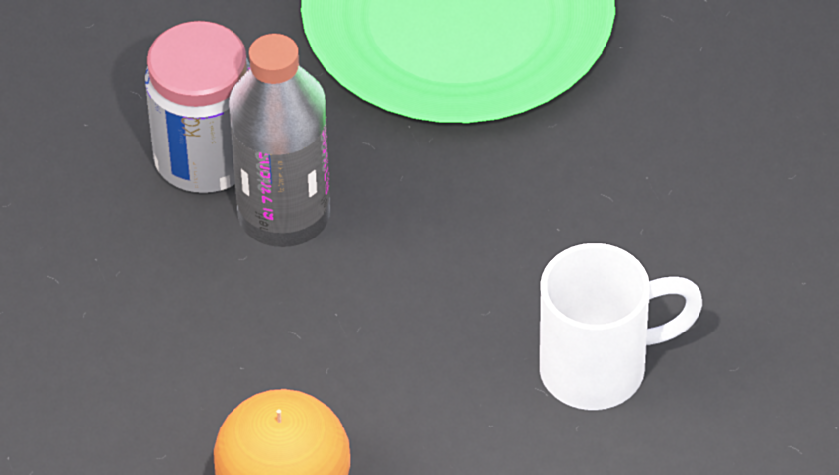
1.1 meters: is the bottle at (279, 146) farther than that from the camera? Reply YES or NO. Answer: YES
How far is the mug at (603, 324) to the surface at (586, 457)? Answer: Roughly 0.10 meters
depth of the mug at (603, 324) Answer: Roughly 2.37 meters
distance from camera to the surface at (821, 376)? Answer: Roughly 2.35 meters
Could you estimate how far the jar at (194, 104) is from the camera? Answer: Roughly 2.37 meters
